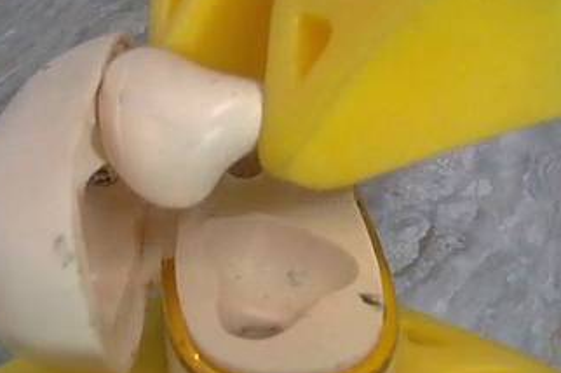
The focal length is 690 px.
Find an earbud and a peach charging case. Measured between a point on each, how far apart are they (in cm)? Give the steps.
Earbud: pixel (173, 121), depth ≈ 5.6 cm
Peach charging case: pixel (283, 370), depth ≈ 5.3 cm
Offset across the image ≈ 2.1 cm
Depth offset = 5.6 − 5.3 = 0.3 cm
Straight-line distance = √(offset across the image² + depth offset²) = √(2.1² + 0.3²) = 2.1 cm
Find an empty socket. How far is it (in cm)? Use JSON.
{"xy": [265, 288], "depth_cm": 6.4}
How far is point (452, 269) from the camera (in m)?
0.33
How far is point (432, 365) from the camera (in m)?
0.07
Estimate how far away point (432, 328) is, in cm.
7.4
